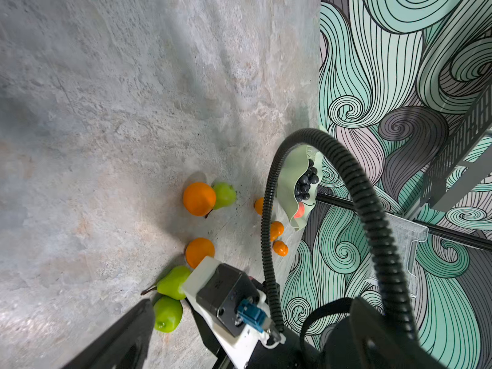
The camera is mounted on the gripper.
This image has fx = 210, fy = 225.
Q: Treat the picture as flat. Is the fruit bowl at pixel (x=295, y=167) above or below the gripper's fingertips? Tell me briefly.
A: The fruit bowl at pixel (x=295, y=167) appears above the gripper's fingertips in the picture.
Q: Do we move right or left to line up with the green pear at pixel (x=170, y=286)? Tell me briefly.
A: Confirmed: left.
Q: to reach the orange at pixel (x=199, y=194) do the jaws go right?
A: no
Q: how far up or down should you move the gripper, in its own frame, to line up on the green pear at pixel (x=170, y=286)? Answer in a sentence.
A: The gripper should go 3.3 inches down.
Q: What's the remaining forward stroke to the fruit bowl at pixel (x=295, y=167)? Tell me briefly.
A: Around 12.3 inches forward.
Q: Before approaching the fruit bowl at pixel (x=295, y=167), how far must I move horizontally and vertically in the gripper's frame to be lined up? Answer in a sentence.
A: Shift 3.4 inches right and 2.2 inches down.
